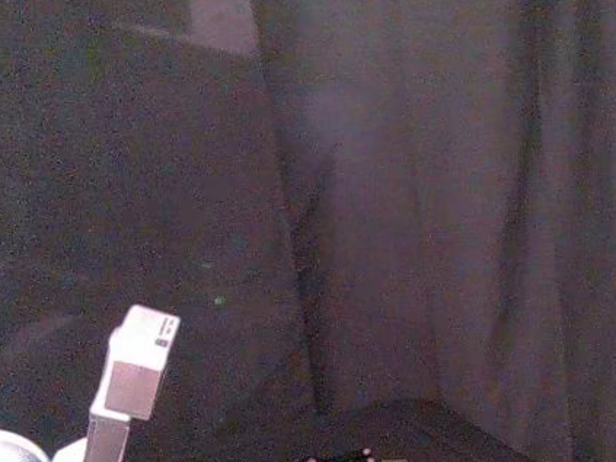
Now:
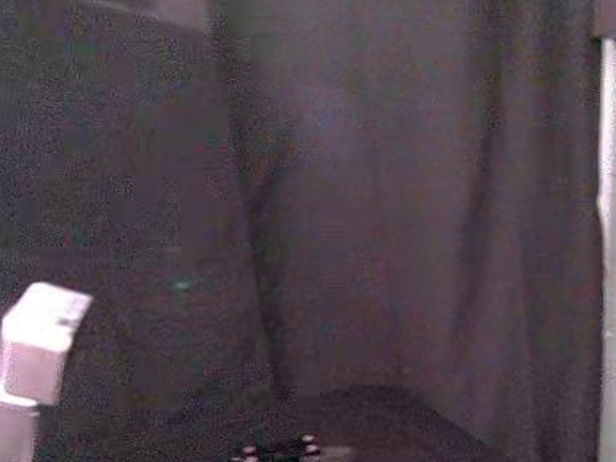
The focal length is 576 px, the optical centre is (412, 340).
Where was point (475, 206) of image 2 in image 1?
[512, 222]
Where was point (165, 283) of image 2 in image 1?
[213, 300]
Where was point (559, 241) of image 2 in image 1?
[596, 256]
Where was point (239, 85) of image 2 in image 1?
[285, 109]
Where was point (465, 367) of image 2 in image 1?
[501, 381]
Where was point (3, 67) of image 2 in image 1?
[68, 98]
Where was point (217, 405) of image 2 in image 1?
[260, 418]
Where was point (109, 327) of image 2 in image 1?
hidden
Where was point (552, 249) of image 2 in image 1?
[589, 264]
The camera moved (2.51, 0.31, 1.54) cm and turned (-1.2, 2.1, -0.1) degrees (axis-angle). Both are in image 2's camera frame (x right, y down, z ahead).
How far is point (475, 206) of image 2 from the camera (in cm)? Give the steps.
Match in image 1: (512, 222)
Lens distortion: small
Without the rotation = (512, 222) rotated by (1.2, -2.1, 0.1) degrees = (491, 210)
Disparity in x = 491 − 475 = 16 px
Pixels from centre = 491 − 412 = 79 px
Depth = (focal length × move right − pixels from centre × move ahead) / disparity = (576 × 2.51 − 79 × 1.54) / 16 = (1445.76 − 121.66) / 16 = 1324.1 / 16 = 82.8 cm
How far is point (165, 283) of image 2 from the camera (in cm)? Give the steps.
Match in image 1: (213, 300)
Lens distortion: small
Without the rotation = (213, 300) rotated by (1.2, -2.1, 0.1) degrees = (189, 287)
Disparity in x = 189 − 165 = 24 px
Pixels from centre = 189 − 412 = -223 px
Depth = (focal length × move right − pixels from centre × move ahead) / disparity = (576 × 2.51 − (-223) × 1.54) / 24 = (1445.76 − (-343.42)) / 24 = 1789.18 / 24 = 74.5 cm
